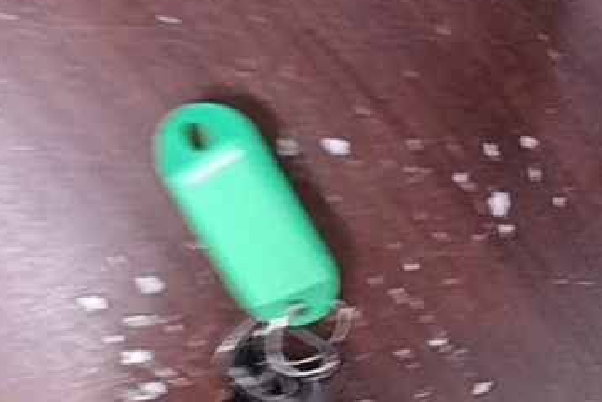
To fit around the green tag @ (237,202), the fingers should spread 2.1 cm.
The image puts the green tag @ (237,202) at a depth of 10.8 cm.
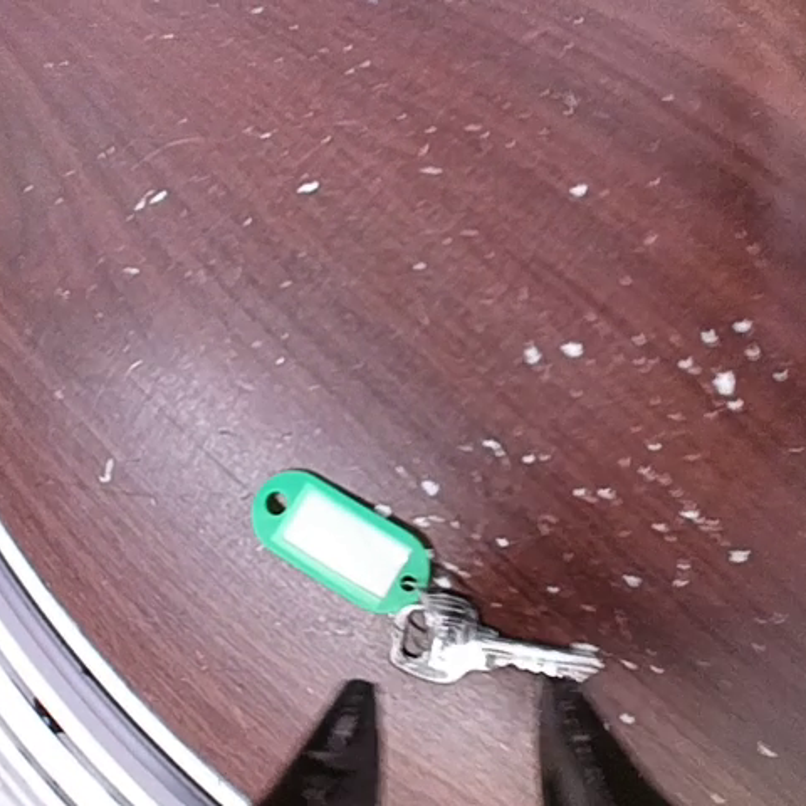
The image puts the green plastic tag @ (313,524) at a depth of 13.7 cm.
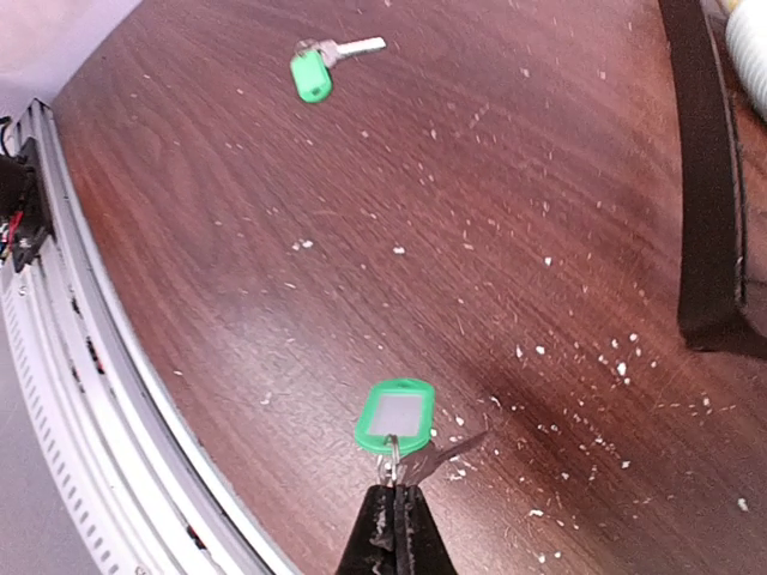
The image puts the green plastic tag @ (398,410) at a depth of 11.9 cm.
